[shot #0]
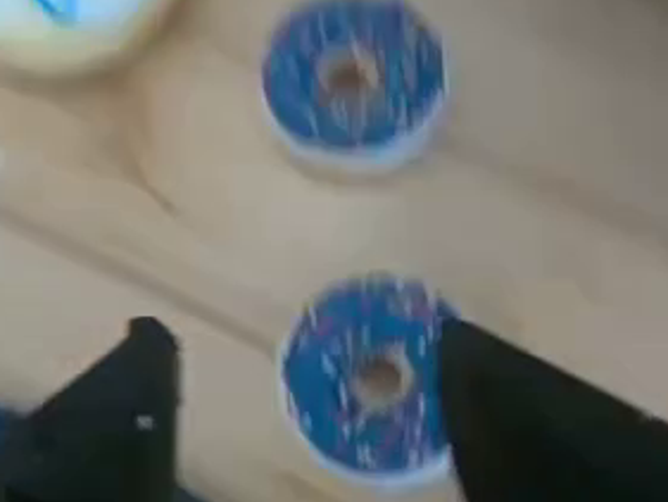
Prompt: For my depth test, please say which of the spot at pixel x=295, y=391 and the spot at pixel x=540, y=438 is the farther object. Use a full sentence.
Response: Comparing the spot at pixel x=540, y=438 and the spot at pixel x=295, y=391, the more distant object is the spot at pixel x=295, y=391.

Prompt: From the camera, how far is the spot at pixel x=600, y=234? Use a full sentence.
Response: The spot at pixel x=600, y=234 lies at roughly 20.0 cm from the camera.

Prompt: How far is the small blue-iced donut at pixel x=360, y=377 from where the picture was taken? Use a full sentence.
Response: The estimated depth of the small blue-iced donut at pixel x=360, y=377 from the camera is 19.2 cm.

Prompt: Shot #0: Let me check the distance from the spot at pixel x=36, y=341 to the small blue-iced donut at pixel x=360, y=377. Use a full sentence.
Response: Measured point to point, the spot at pixel x=36, y=341 and the small blue-iced donut at pixel x=360, y=377 are 8.6 cm apart.

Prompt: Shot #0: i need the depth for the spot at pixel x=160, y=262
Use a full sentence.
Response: From the look of it, the spot at pixel x=160, y=262 is 20.4 cm from the camera.

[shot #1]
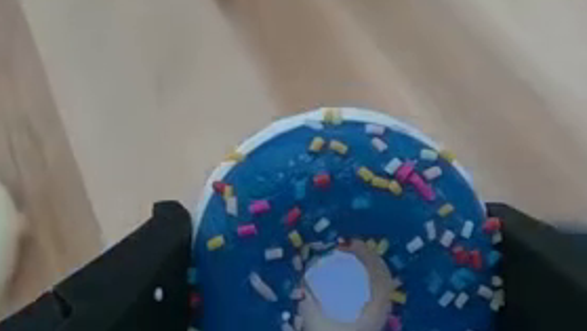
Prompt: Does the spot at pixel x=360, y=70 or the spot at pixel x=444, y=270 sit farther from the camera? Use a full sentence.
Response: Of the spot at pixel x=360, y=70 and the spot at pixel x=444, y=270, the more distant from the viewpoint is the spot at pixel x=360, y=70.

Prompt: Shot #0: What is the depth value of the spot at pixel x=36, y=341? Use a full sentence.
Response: The photo places the spot at pixel x=36, y=341 at a depth of 20.1 cm.

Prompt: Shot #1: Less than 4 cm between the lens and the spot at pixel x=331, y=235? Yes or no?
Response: No

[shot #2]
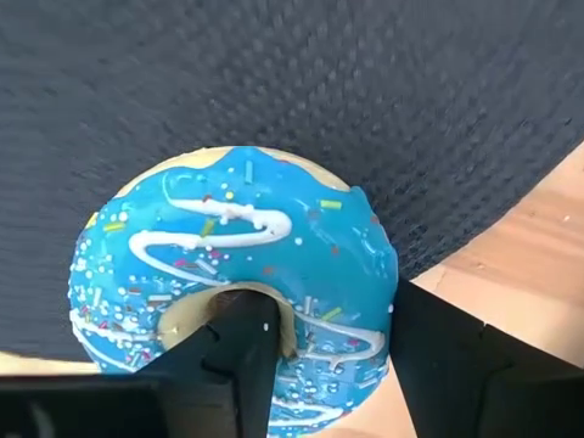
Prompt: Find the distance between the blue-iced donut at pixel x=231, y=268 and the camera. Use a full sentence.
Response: From the lens, the blue-iced donut at pixel x=231, y=268 is about 8.0 cm away.

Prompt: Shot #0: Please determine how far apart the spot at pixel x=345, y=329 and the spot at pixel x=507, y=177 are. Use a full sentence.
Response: Measured point to point, the spot at pixel x=345, y=329 and the spot at pixel x=507, y=177 are 5.7 cm apart.

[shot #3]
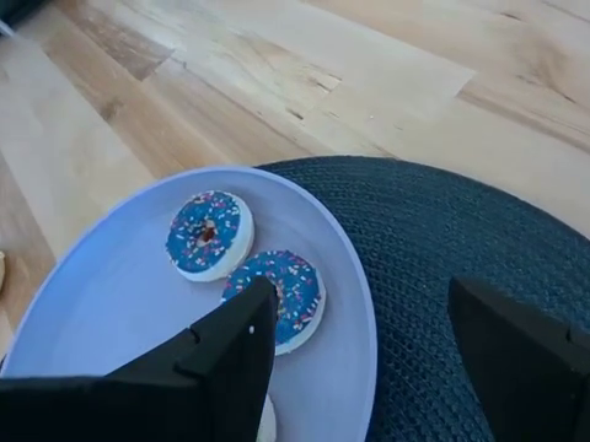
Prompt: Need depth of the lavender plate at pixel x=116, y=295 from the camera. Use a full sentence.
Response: From the viewpoint of this photo, the lavender plate at pixel x=116, y=295 is 23.4 cm away.

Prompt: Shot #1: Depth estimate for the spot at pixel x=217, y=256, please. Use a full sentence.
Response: From the lens, the spot at pixel x=217, y=256 is about 9.4 cm away.

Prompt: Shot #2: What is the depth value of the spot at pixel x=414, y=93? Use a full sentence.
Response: The spot at pixel x=414, y=93 appears at a camera distance of 9.2 cm.

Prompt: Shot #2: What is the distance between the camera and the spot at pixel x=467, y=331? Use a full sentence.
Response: The camera sees the spot at pixel x=467, y=331 at a depth of 7.2 cm.

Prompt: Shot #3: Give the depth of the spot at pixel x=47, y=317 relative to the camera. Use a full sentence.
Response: The spot at pixel x=47, y=317 lies at roughly 22.9 cm from the camera.

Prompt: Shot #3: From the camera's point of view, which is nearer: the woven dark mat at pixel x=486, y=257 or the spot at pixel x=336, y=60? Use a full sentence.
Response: Of the woven dark mat at pixel x=486, y=257 and the spot at pixel x=336, y=60, the camera is closer to the woven dark mat at pixel x=486, y=257.

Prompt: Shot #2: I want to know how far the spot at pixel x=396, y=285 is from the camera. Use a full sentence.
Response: The spot at pixel x=396, y=285 has a depth from the camera of 8.7 cm.

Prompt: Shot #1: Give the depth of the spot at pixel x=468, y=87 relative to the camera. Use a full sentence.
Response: From the lens, the spot at pixel x=468, y=87 is about 25.0 cm away.

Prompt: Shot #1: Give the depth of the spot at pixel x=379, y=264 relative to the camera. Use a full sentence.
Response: The estimated depth of the spot at pixel x=379, y=264 from the camera is 9.6 cm.

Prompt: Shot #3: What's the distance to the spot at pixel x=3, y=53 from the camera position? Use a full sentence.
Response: The spot at pixel x=3, y=53 sits 47.7 cm from the camera.

